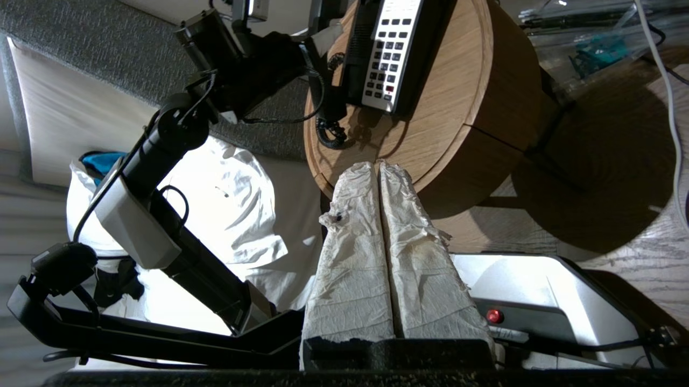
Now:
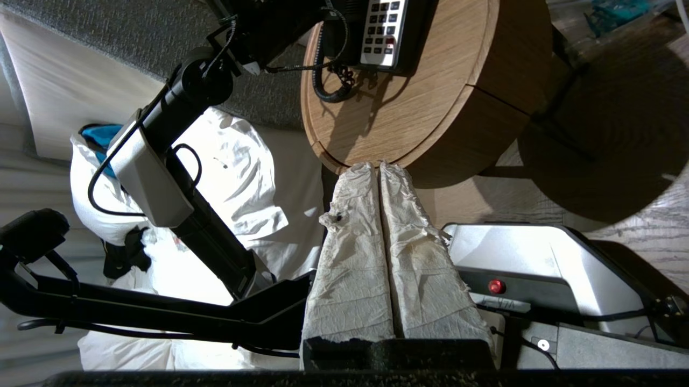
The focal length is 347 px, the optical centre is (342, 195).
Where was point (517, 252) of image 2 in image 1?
[513, 282]
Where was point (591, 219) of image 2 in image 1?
[583, 248]
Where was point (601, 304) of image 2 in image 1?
[597, 334]
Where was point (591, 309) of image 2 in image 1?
[588, 339]
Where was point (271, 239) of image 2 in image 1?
[270, 268]
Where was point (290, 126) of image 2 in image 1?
[290, 156]
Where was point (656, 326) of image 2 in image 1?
[652, 356]
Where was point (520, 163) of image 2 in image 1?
[513, 193]
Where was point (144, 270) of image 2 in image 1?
[136, 298]
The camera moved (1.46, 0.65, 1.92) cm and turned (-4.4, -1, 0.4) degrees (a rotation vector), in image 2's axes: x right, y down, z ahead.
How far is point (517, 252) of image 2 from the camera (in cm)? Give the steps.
Match in image 1: (513, 282)
Lens distortion: small
With the camera's turn undone = (513, 282) rotated by (4.4, 1, -0.4) degrees = (518, 254)
Shift in y = 254 - 252 = 2 px, too small to triangulate
Estimated depth ~ 67.6 cm
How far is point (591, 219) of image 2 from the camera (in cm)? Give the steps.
Match in image 1: (583, 248)
Lens distortion: small
With the camera's turn undone = (583, 248) rotated by (4.4, 1, -0.4) degrees = (590, 220)
Shift in x = 590 - 591 = -1 px, too small to triangulate
Estimated depth ~ 78.3 cm
